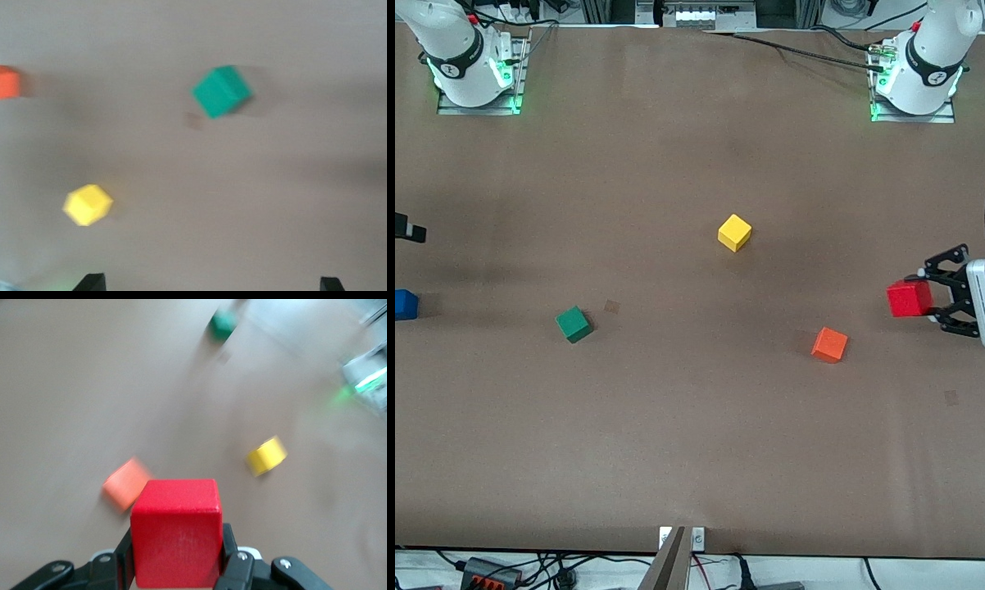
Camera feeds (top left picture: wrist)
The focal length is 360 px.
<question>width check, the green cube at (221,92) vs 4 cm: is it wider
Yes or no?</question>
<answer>yes</answer>
